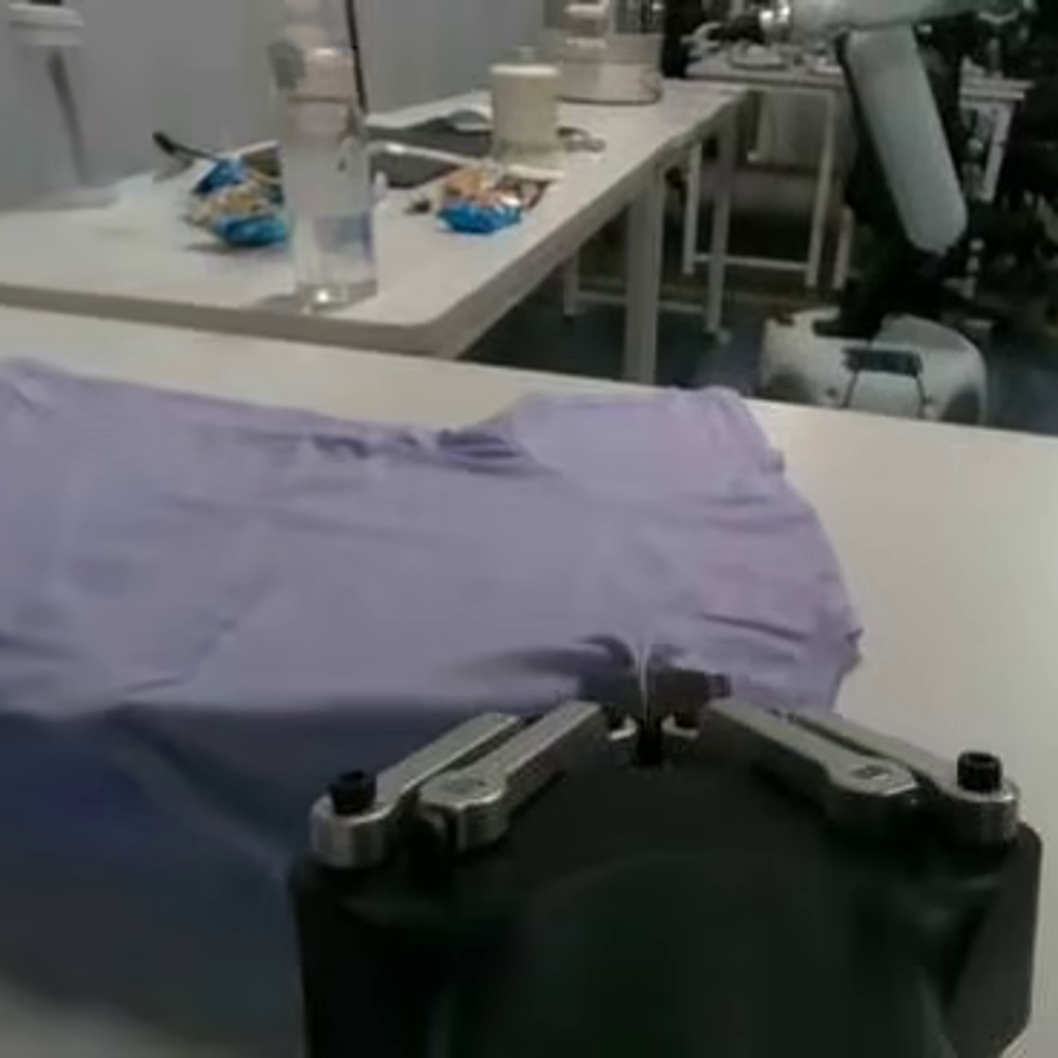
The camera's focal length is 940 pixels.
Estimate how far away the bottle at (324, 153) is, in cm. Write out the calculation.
Physical size ≈ 6.1 cm
Opposite edges: (282, 158), (365, 149)
Apparent size = √((365 − 282)² + (158 − 149)²) = 83 px
Depth = focal length × physical size / apparent size = 940 × 6.1 / 83 = 69.1 cm
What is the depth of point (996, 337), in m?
3.494
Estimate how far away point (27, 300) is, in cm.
75.9
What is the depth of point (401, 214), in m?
1.054
